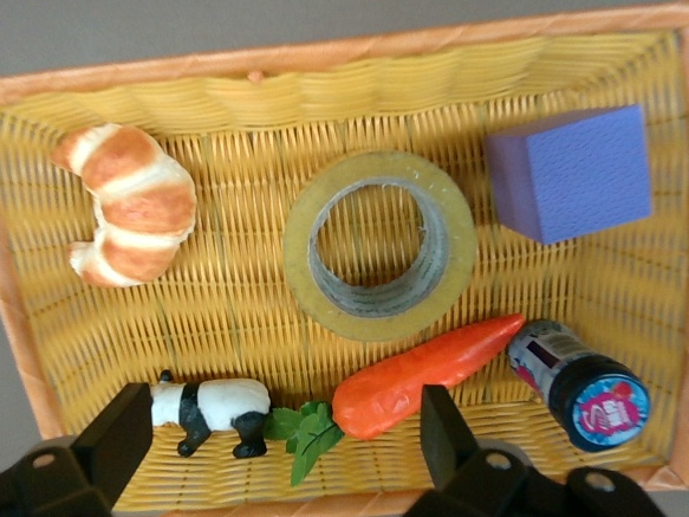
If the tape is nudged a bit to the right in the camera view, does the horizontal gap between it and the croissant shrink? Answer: no
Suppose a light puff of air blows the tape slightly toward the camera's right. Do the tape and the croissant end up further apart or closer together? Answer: further apart
